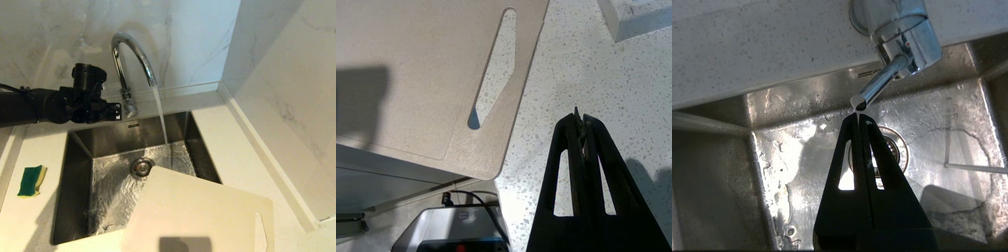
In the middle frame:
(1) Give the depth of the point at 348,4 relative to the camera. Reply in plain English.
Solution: The camera is separated from the point at 348,4 by 0.364 m.
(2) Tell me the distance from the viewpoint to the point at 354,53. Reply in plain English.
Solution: The photo places the point at 354,53 at a depth of 0.341 m.
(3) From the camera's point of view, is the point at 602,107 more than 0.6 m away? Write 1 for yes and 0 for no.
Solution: 0
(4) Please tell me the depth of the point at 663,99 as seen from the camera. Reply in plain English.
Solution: Seen from the camera, the point at 663,99 lies at a depth of 0.279 m.
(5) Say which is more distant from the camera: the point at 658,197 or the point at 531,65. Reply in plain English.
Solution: Measured from the camera, the farther of the point at 658,197 and the point at 531,65 is the point at 531,65.
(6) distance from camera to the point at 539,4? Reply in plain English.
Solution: Looking through the camera, the point at 539,4 is about 0.328 m away.
